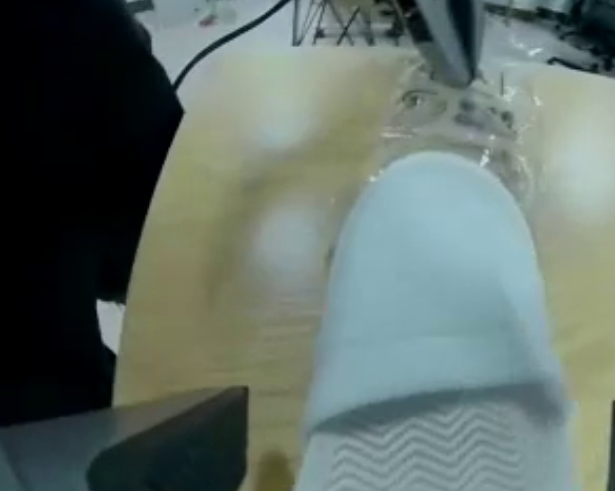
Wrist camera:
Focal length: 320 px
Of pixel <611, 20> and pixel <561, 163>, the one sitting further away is pixel <611, 20>.
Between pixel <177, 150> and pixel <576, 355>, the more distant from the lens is pixel <177, 150>.
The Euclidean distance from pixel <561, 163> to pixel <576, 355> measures one hundred sixty millimetres.
